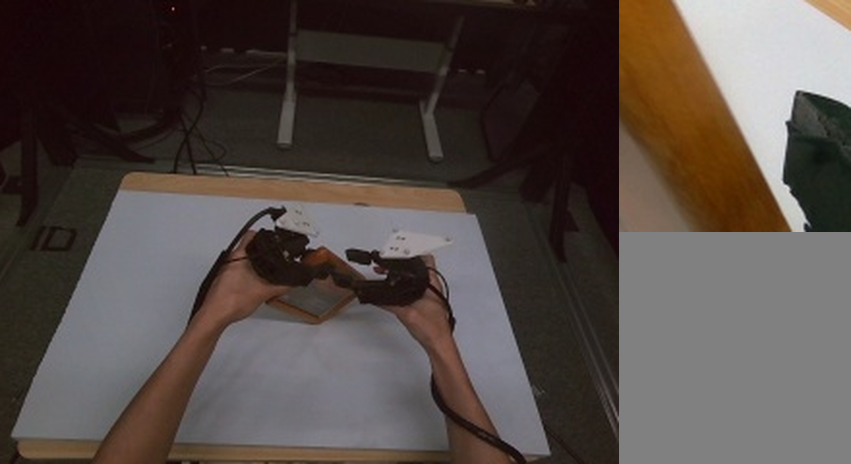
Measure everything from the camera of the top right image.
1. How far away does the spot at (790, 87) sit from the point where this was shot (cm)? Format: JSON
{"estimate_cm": 35.2}
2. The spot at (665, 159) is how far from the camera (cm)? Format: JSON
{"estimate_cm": 9.1}
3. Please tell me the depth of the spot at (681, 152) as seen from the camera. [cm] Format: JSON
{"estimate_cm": 9.1}
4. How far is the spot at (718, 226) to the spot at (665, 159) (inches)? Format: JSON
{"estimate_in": 0.7}
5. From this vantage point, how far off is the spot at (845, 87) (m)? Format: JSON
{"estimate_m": 0.360}
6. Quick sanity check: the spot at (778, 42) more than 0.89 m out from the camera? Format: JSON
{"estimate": false}
